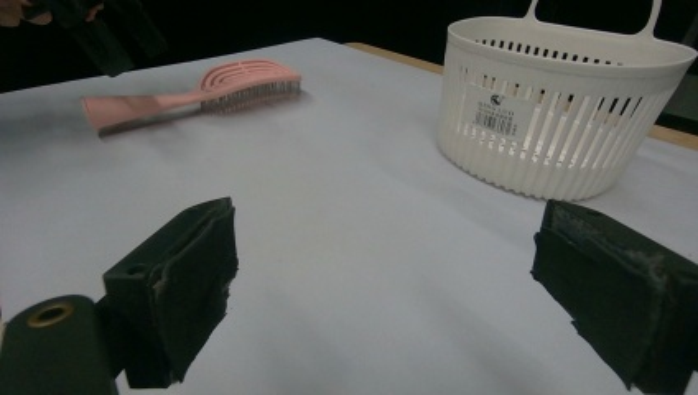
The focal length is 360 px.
1. Quick check: width of the unreadable barcode label? Use mm. No need to be exact. Leave out the unit.
25
2. Please estimate the real-world length of the unreadable barcode label, taking its longest visible dimension. Use mm. No need to be exact. Leave out the unit.
47
3. The handle at (x=646, y=35) or the pink hairbrush, farther from camera?
pink hairbrush
